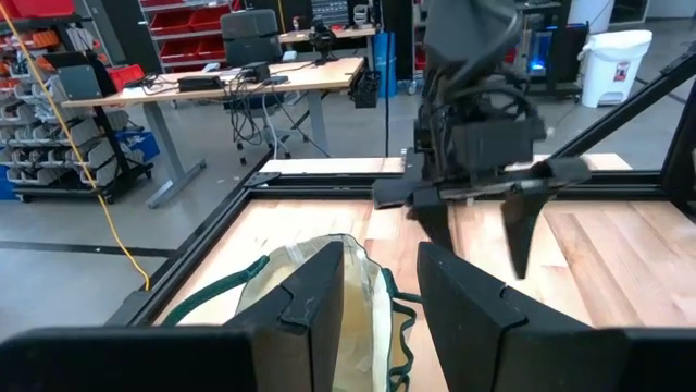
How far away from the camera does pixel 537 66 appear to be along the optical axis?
3644 mm

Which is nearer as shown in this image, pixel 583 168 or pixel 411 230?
pixel 583 168

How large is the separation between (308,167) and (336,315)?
2.362 ft

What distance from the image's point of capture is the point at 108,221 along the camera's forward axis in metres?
2.386

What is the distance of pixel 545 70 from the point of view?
11.776ft

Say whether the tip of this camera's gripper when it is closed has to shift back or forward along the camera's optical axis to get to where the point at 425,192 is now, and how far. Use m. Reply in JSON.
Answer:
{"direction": "forward", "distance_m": 0.185}

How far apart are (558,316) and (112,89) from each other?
8.799 feet

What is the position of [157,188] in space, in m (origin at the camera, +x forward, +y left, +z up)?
(2.758, 1.527, 0.081)

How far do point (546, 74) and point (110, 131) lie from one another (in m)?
3.965

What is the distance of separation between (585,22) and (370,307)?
13.894 feet

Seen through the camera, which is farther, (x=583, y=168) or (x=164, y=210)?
(x=164, y=210)

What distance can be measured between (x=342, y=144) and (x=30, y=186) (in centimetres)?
243.5

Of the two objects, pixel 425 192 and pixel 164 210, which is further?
pixel 164 210

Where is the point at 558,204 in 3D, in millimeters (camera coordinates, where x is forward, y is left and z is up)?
(579, -343, -8)

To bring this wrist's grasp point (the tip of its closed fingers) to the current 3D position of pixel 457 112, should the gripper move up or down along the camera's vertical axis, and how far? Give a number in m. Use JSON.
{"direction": "up", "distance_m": 0.086}

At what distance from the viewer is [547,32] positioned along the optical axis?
136.25 inches

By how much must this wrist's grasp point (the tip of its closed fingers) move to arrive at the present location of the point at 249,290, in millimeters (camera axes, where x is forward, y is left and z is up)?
(171, 91, -53)

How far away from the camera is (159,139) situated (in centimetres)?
258.4

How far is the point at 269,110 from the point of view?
2807 mm

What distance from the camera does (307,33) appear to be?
13.373 feet

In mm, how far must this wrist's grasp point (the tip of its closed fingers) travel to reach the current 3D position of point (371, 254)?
415

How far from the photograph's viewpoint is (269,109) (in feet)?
9.142

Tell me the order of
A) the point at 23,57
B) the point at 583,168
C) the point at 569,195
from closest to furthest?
the point at 583,168 < the point at 569,195 < the point at 23,57

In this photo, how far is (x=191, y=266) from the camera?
528 millimetres

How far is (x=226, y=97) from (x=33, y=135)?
5.144 feet

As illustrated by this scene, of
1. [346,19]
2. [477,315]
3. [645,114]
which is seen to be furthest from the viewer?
[346,19]

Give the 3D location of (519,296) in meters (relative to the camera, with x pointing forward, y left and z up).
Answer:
(0.069, -0.033, -0.019)
